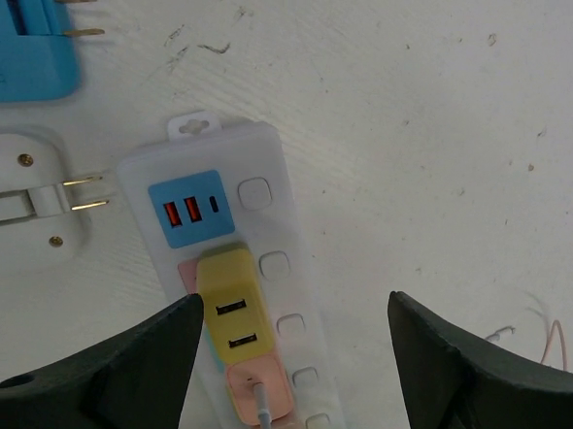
Which side of the yellow plug at 234,311 is the loose white plug at 39,208 not on, left or right?
Right
If the loose white plug at 39,208 were shoved sideways into the peach plug at 278,386, which side of the loose white plug at 39,208 would take the hit, left or right, as the camera sees it?
Right
If you reflected this image in a mirror held along its bottom edge, would the reflection show the peach plug at 278,386 to the right or left of the loose blue plug at 29,49?
Right
If grasping right here misses the loose blue plug at 29,49, was the gripper too far to the left or right in the camera view?
Right
Scanning this photo from bottom to top, which of the yellow plug at 234,311 or the peach plug at 278,386 do you reach last?
The yellow plug
